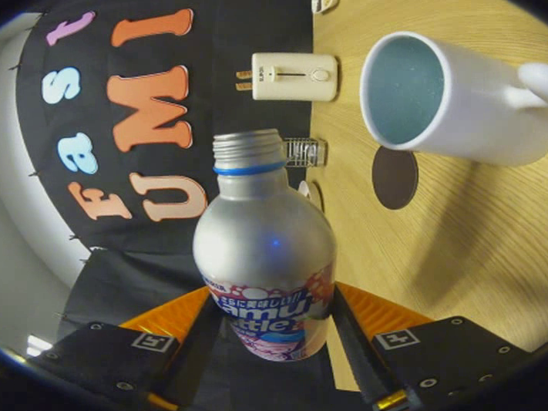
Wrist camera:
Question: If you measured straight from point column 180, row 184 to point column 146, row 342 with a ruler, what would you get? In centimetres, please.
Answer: ~101.7 cm

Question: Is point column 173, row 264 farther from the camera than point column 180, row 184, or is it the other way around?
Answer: point column 173, row 264

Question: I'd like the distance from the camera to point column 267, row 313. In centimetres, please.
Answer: ~10.4 cm

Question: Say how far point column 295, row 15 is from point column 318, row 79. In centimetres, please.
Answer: ~42.7 cm

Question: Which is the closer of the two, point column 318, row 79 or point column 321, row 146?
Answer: point column 318, row 79

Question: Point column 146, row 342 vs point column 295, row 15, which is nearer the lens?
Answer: point column 146, row 342

